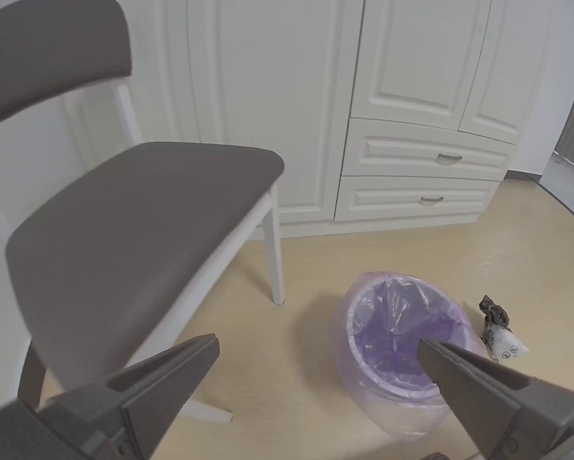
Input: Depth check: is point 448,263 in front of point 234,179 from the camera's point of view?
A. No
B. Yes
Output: A
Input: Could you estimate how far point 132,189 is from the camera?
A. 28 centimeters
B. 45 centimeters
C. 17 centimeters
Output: A
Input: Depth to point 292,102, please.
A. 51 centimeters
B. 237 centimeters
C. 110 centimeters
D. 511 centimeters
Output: A
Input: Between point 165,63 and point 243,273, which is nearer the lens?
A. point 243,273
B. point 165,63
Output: B
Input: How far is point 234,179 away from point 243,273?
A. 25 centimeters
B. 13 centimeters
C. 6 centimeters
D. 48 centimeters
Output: D
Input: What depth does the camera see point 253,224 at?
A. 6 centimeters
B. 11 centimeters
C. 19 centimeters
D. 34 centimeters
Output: D
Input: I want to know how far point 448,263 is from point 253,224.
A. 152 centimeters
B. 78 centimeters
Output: B
